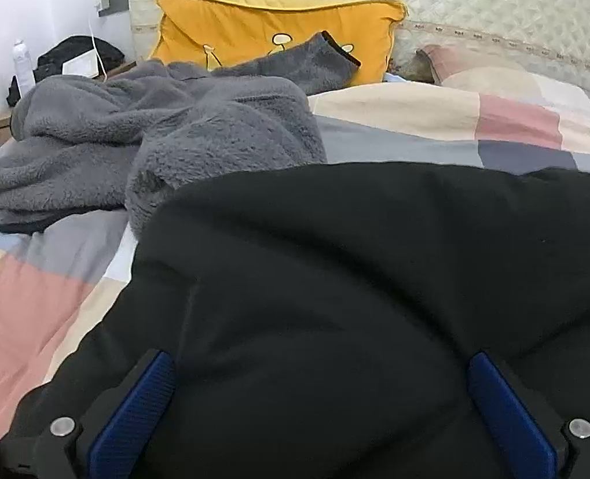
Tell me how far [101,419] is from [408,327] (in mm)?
96

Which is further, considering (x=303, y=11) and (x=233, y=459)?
(x=303, y=11)

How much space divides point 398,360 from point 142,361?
3.13 inches

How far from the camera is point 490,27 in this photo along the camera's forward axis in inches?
28.53

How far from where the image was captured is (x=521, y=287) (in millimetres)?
105

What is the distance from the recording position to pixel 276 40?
2.412 feet

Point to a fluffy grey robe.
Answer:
[139, 142]

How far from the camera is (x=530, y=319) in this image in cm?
10.0

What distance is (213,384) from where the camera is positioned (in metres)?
0.10

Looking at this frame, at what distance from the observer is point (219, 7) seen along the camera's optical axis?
0.72 meters

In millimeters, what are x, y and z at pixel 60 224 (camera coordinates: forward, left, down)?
(348, 273, -19)

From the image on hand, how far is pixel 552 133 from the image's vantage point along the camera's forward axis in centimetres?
47.8

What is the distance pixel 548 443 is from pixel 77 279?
362mm

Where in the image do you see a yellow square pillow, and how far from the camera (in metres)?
[266,32], 0.734 metres

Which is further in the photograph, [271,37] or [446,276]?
[271,37]

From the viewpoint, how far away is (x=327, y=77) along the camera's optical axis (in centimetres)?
61.7

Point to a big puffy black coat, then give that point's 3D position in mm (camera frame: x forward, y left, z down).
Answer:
(411, 286), at (111, -38, 15)

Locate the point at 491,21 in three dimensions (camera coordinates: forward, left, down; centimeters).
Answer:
(71.5, -51.4, -59.4)

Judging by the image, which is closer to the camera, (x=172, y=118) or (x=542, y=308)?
(x=542, y=308)

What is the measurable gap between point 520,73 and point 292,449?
87.4 cm
